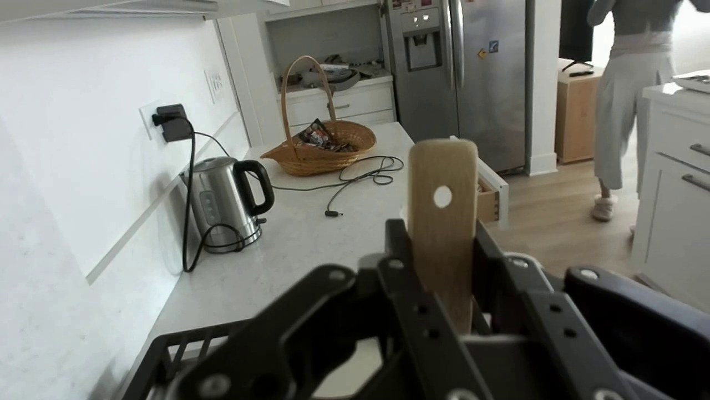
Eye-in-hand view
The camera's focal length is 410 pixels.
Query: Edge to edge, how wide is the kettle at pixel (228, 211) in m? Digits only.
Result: 0.17
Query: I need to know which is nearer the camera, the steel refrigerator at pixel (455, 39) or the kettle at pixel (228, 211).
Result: kettle
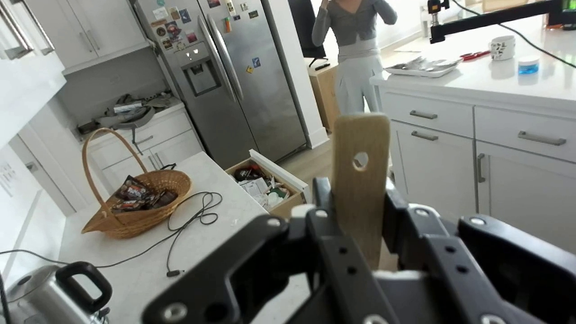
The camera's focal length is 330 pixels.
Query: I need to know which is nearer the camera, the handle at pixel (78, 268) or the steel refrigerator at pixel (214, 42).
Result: handle
